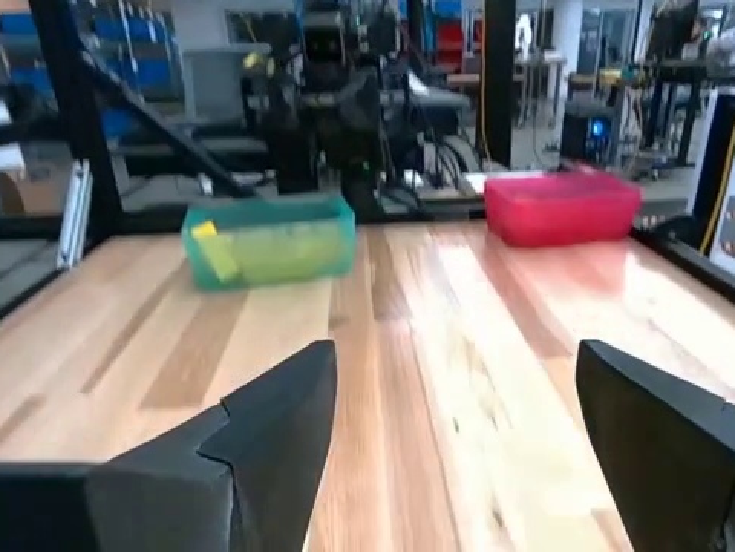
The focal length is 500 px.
| camera range to the spot at (55,279) | 618 mm |
| depth of the spot at (276,117) | 544 mm |
| the spot at (588,223) range from camera | 627 mm |
| farther from camera (the spot at (331,512) vs the spot at (34,276)) | the spot at (34,276) |
| the spot at (371,39) range from camera | 554 mm |
